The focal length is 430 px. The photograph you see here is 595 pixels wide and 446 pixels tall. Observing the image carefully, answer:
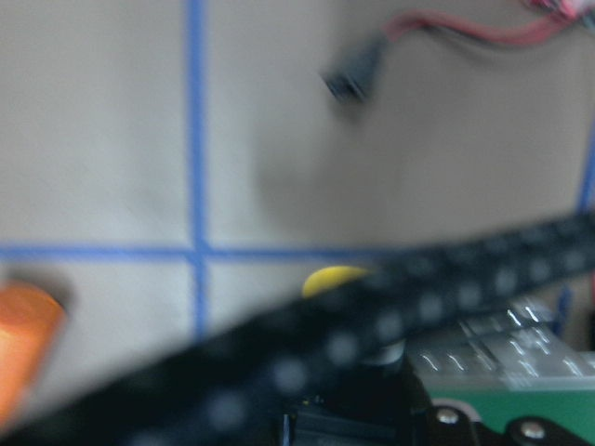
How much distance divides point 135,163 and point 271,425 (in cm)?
18.6

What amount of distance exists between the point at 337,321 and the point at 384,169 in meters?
0.152

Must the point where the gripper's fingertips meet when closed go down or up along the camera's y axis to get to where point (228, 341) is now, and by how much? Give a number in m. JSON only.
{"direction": "up", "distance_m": 0.024}

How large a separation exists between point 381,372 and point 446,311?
1.18 inches

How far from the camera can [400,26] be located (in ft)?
0.791

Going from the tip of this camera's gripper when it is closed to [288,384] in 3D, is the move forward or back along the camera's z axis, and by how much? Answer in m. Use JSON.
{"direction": "back", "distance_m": 0.043}

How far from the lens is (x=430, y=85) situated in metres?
0.253

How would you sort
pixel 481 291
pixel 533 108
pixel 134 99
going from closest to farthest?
pixel 481 291
pixel 134 99
pixel 533 108

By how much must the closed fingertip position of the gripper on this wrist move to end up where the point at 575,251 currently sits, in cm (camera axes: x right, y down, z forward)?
(9.1, -4.7, 0.2)

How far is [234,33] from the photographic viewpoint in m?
0.235

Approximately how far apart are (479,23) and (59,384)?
34.9 cm

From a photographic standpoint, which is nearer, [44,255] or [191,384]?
[191,384]

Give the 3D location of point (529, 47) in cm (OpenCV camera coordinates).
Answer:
(13.4, -10.4, 25.2)

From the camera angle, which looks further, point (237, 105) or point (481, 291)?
point (237, 105)

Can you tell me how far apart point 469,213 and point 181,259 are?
0.185 meters

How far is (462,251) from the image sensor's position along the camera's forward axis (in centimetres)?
15.7

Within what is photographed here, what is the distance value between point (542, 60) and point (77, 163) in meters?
0.280

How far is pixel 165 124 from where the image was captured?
9.71 inches

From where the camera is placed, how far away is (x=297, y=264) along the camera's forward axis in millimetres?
276

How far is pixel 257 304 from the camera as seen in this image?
0.284 meters

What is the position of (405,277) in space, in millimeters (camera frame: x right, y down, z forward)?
(36, 18, 149)

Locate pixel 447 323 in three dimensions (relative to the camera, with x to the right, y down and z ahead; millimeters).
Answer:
(50, 34, 146)

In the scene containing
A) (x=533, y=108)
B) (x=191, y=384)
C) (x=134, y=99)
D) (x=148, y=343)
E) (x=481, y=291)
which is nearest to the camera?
(x=191, y=384)

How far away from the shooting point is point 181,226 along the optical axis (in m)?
0.265

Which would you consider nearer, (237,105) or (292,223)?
(237,105)

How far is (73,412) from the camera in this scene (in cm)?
10.5

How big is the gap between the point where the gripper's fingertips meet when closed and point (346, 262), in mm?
125
